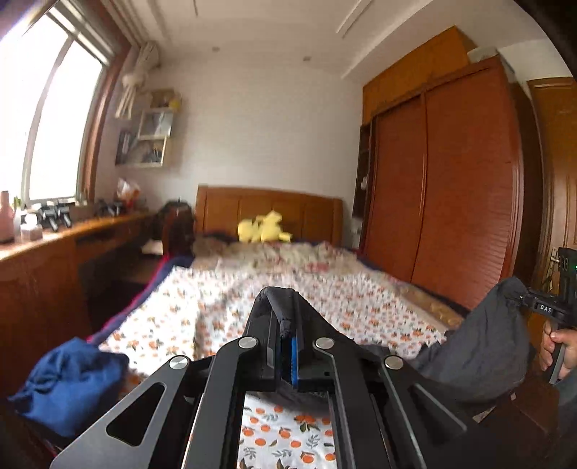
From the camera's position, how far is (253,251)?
1758 mm

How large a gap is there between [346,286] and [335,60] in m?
2.268

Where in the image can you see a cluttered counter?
(54, 249)

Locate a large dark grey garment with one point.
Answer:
[480, 346]

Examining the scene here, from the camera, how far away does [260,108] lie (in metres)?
2.007

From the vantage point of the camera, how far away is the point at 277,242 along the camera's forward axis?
6.291 ft

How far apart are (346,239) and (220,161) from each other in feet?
5.222

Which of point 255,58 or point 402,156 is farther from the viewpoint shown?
point 255,58

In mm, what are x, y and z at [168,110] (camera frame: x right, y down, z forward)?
(-1139, -1282, 1637)

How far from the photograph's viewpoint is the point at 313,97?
2077 millimetres

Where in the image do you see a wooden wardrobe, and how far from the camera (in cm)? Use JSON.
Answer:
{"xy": [451, 188], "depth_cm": 99.1}

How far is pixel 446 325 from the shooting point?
0.715m

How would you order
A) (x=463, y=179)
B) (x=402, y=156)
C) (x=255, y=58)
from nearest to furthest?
(x=463, y=179)
(x=402, y=156)
(x=255, y=58)

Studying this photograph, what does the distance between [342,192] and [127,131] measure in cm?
237.7

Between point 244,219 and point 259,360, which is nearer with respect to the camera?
point 259,360

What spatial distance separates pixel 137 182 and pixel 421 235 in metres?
2.586

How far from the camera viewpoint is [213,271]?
4.226ft

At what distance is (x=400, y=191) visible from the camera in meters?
1.510

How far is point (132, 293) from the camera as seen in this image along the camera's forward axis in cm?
108.0

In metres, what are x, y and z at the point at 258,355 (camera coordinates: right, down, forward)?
(-0.011, 0.042, 0.075)

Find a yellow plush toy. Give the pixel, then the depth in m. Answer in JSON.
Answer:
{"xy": [263, 227], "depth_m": 1.969}
